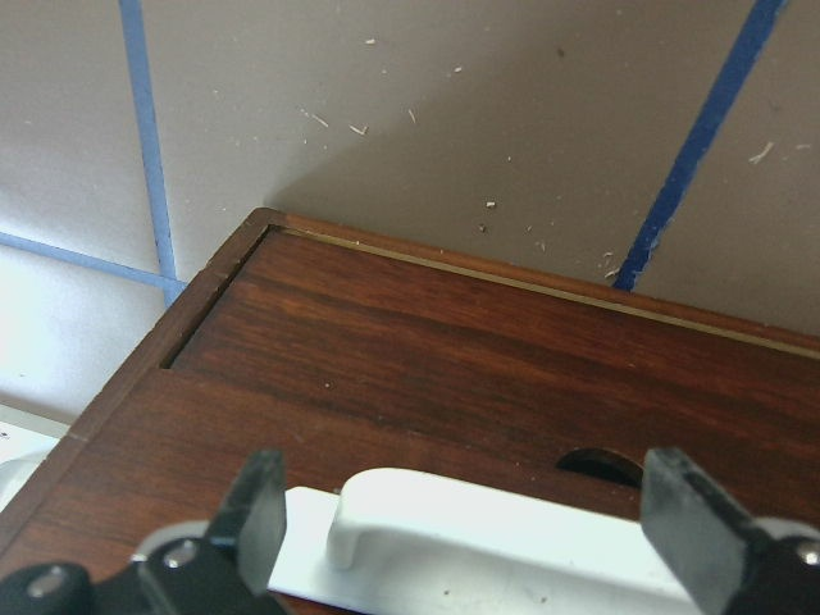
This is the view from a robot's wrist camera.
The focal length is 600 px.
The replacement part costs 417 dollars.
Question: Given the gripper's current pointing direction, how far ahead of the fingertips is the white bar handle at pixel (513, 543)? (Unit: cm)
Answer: Around 2.1 centimetres to go.

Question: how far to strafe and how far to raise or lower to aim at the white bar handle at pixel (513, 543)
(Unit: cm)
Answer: Adjust 1.7 centimetres right and 4.1 centimetres down.

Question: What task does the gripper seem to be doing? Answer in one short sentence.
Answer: It seems to be reaching for or gripping the white handle-like piece.

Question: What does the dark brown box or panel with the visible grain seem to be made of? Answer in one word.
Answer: Wood

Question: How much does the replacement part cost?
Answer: 417 dollars

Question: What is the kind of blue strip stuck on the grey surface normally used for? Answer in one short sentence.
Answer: It looks like tape, which is normally used for marking lines or holding things in place.

